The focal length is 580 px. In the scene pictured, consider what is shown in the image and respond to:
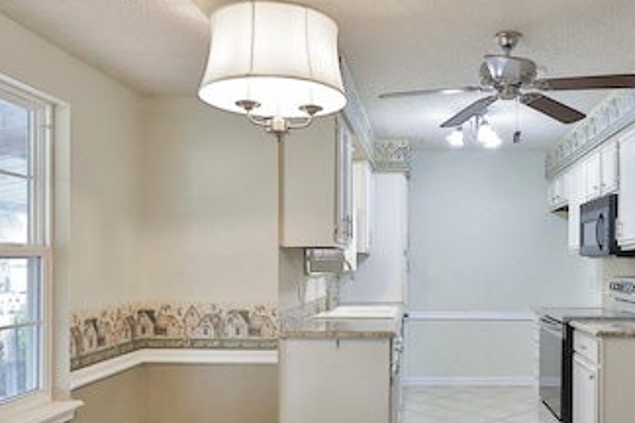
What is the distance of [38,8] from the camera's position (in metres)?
2.44

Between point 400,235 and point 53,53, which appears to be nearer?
point 53,53

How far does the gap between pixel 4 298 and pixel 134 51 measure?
1172 millimetres

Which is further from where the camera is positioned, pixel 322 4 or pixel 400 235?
pixel 400 235

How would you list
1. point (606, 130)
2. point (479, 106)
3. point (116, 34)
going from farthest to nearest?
1. point (606, 130)
2. point (479, 106)
3. point (116, 34)

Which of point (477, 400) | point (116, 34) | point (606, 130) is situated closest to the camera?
point (116, 34)

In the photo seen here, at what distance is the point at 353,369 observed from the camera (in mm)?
3211

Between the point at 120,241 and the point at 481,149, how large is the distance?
12.5ft

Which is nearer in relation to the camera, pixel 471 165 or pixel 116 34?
pixel 116 34

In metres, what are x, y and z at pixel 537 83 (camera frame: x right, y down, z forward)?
(1.13, -0.66, 2.82)

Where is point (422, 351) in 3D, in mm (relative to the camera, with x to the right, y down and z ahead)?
(1118, 1477, 5889)

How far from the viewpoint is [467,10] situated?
2686 mm

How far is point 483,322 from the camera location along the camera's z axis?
5.77m

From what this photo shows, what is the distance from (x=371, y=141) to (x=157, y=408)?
2710 millimetres

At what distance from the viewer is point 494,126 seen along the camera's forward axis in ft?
15.8

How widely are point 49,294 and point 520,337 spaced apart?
4.44m

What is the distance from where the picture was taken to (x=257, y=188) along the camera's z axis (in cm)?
336

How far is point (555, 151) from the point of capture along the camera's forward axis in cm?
537

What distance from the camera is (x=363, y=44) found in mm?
3183

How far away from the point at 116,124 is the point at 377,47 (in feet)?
4.64

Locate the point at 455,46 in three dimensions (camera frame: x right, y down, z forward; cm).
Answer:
(77, -90, 312)

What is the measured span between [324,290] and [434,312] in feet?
5.90

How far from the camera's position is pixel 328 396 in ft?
10.6
